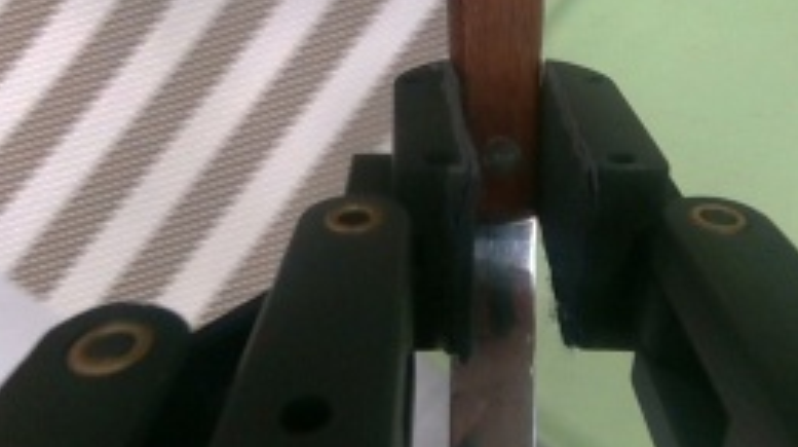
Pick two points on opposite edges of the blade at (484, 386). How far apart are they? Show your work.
True span ≈ 1.2 cm
Endpoints: (454, 386), (531, 387)
Span in the image = √((531 - 454)² + (387 - 386)²) = 77 px
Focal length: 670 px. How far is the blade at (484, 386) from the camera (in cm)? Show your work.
Depth = focal length × true span / span in the image = 670 × 1.2 / 77 = 10.4 cm
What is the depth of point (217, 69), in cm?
17.7
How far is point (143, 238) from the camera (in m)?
0.174
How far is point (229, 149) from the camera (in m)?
0.176
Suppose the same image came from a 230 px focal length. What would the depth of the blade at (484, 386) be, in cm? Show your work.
Depth = focal length × true span / span in the image = 230 × 1.2 / 77 = 3.6 cm
